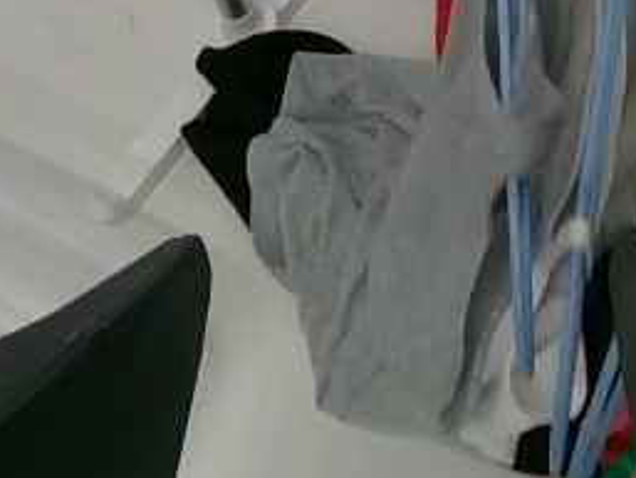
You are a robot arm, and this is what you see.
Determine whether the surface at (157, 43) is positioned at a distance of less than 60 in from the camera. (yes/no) yes
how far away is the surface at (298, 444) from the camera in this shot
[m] approx. 0.631 m
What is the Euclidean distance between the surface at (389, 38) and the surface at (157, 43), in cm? approx. 19.7 cm
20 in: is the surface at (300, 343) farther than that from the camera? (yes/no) yes
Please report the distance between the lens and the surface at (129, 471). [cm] approx. 11.8 cm
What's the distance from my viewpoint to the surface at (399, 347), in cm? approx. 56.2 cm
